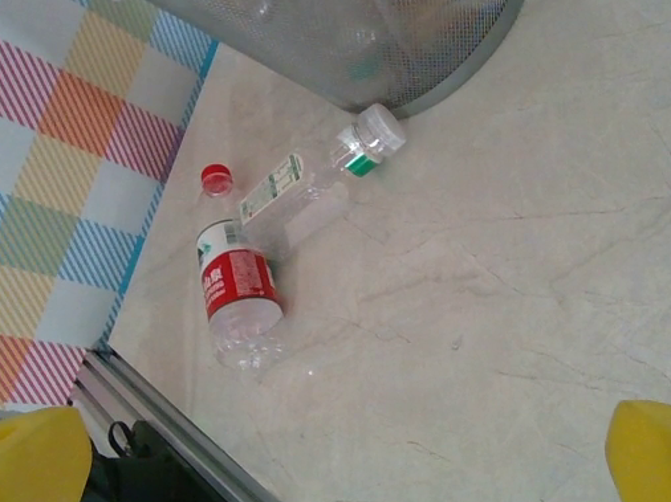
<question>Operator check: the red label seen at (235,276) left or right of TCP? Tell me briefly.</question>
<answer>Going by the photo, left.</answer>
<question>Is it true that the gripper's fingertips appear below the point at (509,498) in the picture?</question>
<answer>No.</answer>
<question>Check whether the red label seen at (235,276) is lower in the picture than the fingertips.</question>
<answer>No.</answer>
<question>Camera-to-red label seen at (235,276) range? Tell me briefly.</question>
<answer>Its depth is about 0.441 m.</answer>
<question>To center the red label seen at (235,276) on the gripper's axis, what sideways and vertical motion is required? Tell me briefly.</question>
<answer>You'd move 0.089 m to the left and 0.154 m down.</answer>
